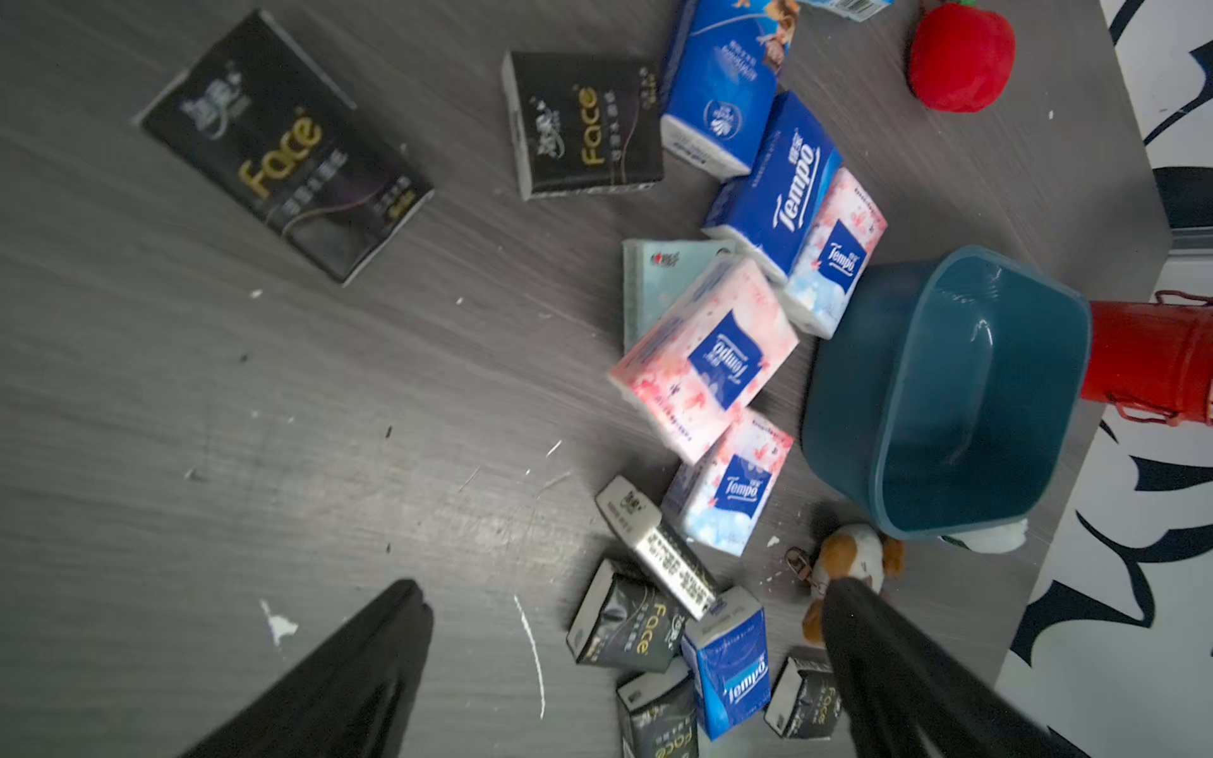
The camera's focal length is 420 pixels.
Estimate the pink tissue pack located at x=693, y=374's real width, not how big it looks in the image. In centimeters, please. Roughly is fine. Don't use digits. five centimetres
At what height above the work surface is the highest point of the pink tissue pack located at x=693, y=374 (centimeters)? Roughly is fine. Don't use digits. six centimetres
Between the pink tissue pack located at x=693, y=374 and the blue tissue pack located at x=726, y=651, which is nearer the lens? the pink tissue pack
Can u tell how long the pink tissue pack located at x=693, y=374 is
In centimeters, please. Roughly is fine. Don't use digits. seven centimetres
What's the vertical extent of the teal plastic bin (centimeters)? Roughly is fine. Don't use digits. six centimetres
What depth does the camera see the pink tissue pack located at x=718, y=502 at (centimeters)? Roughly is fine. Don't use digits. twenty-three centimetres
